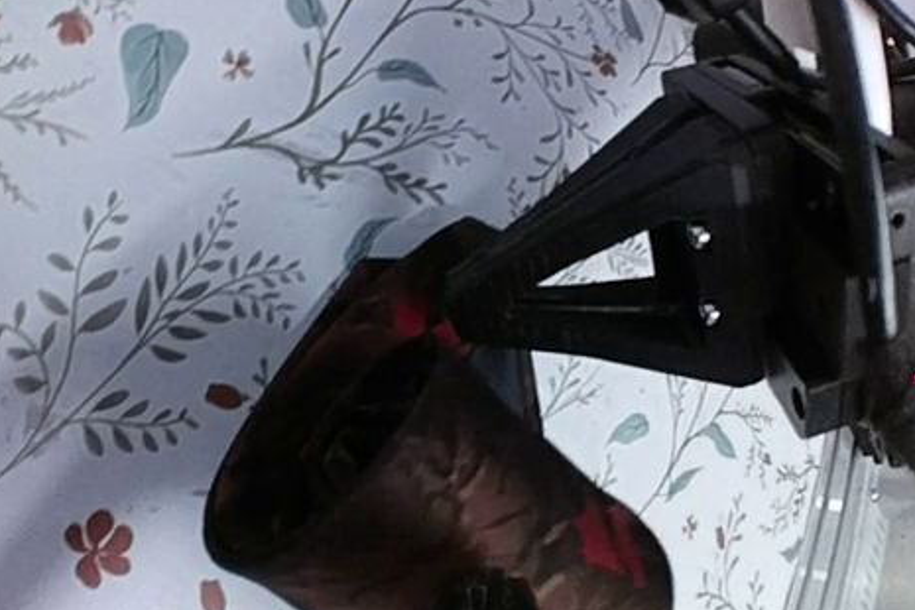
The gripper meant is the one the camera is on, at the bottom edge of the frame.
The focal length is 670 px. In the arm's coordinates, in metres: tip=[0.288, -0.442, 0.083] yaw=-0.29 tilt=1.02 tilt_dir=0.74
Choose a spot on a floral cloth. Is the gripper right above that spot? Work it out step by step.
Floral cloth: at (288, 28)
Spot straight below the gripper: (284, 564)
Gap right in the image ≈ -0.018 m
Gap up in the image ≈ 0.152 m
Image right, in the arm's axes = (cos(yaw), sin(yaw)) = (cos(-0.29), sin(-0.29)) = (0.958, -0.286)
Image up, in the arm's axes = (-sin(yaw), cos(yaw)) = (0.286, 0.958)
Move = gap right × image right + gap up × image up = -0.018 × (0.958, -0.286) + 0.152 × (0.286, 0.958) = (0.026, 0.151) m
Target = tip + move = (0.288, -0.442) + (0.026, 0.151) = (0.314, -0.291) m
Distance to move = √(0.026² + 0.151²) = 0.153 m
Lined up (within 0.02 m)? 0.153 ≥ 0.02, so no
